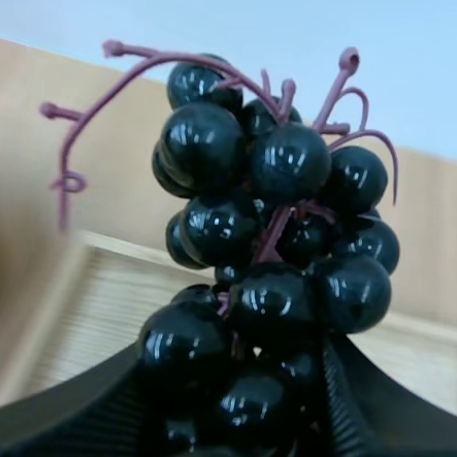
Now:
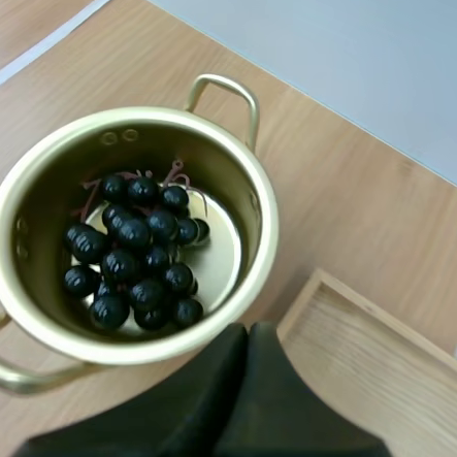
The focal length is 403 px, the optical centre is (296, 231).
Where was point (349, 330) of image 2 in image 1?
hidden
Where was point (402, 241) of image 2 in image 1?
hidden
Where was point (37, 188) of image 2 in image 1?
out of view
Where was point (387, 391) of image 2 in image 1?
hidden
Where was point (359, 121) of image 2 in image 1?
hidden
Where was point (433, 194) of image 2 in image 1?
hidden
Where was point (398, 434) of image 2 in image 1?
hidden
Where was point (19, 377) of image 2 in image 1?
out of view
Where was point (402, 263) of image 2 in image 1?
hidden
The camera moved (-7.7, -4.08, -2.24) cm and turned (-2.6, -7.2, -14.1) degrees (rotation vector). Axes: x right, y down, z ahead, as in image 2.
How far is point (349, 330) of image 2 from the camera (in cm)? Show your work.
In image 1: hidden, so can't triangulate
Depth by eye: about 29.2 cm
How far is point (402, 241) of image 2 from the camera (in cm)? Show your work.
In image 1: hidden, so can't triangulate
Depth by eye: about 33.7 cm
